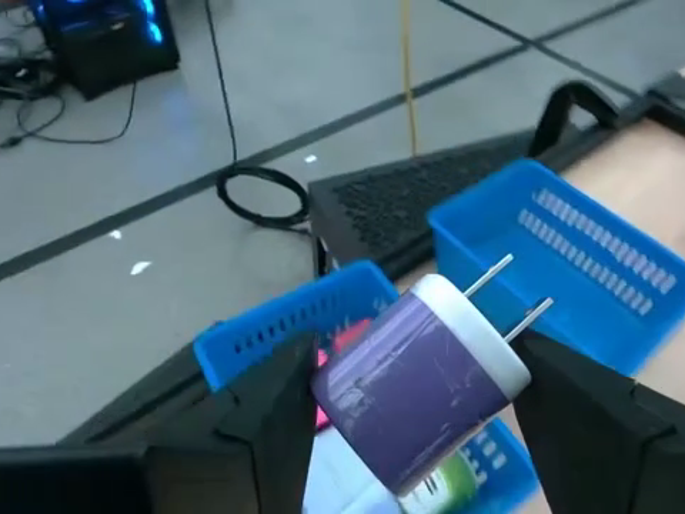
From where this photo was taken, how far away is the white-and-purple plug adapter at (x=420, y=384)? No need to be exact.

about 0.08 m

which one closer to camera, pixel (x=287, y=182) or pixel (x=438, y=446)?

pixel (x=438, y=446)

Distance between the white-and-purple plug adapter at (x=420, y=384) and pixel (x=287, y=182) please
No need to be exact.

about 1.31 m

